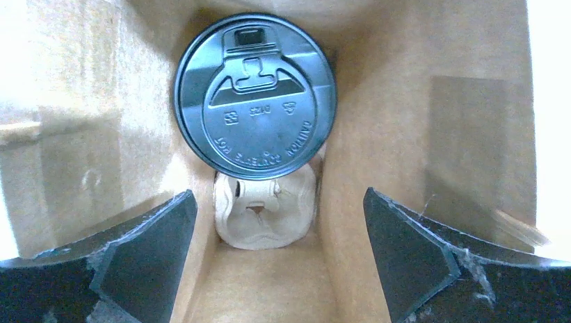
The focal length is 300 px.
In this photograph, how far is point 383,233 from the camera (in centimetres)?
12.2

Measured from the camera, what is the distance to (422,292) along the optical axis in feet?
0.291

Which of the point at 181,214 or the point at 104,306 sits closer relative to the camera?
the point at 104,306

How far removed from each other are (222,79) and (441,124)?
104 mm

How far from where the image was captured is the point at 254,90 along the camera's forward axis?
0.158 m

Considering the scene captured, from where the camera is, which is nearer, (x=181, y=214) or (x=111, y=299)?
(x=111, y=299)

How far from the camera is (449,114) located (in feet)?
0.376

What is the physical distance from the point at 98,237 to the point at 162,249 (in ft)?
0.075

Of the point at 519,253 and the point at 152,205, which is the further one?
the point at 152,205

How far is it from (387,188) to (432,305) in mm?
78

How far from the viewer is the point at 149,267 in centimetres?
9.7

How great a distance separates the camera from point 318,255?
24.2 centimetres

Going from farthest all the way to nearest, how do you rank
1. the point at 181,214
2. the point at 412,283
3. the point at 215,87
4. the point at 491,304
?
the point at 215,87 > the point at 181,214 > the point at 412,283 > the point at 491,304

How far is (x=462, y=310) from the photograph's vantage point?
6.9 cm

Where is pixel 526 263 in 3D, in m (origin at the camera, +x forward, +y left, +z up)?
(0.059, -0.047, -0.020)

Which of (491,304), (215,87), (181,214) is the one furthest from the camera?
(215,87)

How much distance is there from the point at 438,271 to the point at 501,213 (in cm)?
3.3

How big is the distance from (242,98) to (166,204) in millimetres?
68

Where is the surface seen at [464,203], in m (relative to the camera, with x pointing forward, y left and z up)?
(0.107, -0.064, -0.015)

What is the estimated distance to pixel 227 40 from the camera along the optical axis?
150 mm

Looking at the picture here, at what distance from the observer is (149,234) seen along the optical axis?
3.80 inches

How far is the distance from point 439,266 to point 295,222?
173 millimetres

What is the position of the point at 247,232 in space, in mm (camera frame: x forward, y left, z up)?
(242, 31, -57)
